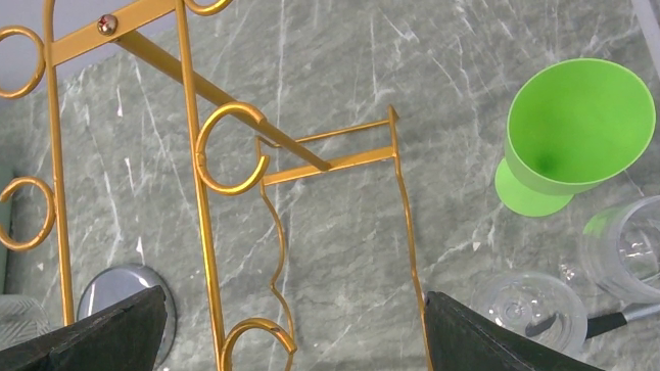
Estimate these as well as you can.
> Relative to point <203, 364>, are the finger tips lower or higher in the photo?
higher
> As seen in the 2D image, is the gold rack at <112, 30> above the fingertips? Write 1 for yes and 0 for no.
1
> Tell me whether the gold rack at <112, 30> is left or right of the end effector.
left
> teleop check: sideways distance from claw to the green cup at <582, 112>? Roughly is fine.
right by 20 centimeters
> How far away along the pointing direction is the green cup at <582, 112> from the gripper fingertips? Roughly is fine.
around 20 centimeters
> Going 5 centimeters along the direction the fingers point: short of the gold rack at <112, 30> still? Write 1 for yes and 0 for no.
1
